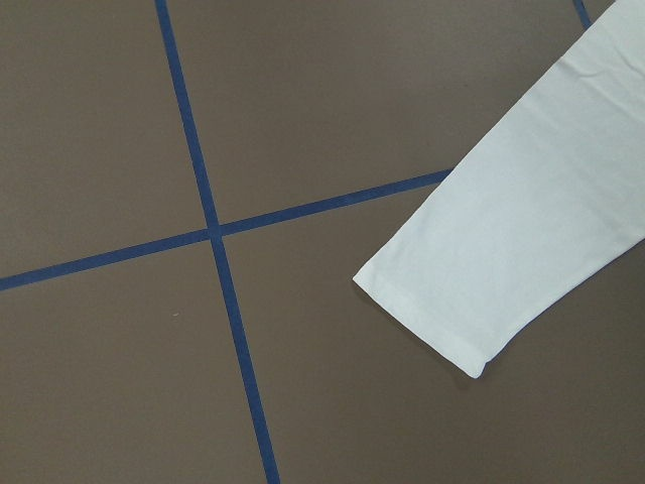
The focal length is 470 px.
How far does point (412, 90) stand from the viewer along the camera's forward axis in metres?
0.437

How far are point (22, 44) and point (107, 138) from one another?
0.122 m

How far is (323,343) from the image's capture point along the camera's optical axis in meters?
0.388

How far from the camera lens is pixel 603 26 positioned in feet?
1.515

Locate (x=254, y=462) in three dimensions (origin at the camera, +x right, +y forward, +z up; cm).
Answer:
(-5.4, 36.8, -17.1)

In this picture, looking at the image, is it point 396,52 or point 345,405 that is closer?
point 345,405

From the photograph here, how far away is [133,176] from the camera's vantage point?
40.5 cm

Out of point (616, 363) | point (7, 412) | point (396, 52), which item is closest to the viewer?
point (7, 412)

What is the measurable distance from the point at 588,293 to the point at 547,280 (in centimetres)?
3.8

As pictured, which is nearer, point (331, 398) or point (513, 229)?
point (331, 398)

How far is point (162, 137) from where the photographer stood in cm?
41.3

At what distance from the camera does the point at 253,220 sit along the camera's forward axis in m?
0.404

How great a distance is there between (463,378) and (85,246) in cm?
33.4

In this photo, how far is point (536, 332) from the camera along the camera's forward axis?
0.401 metres

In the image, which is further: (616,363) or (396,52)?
(396,52)

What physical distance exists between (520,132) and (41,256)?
434mm

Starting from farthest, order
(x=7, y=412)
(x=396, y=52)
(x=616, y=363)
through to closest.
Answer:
(x=396, y=52) > (x=616, y=363) > (x=7, y=412)

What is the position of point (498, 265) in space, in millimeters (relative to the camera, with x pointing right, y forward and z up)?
(153, 409, -18)

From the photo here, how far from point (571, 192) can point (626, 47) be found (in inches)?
6.56

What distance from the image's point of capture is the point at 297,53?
0.436 m

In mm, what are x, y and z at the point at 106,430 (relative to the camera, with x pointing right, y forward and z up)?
(-169, 365, -145)

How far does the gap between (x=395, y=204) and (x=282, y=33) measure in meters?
0.193

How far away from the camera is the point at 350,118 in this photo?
0.428 metres
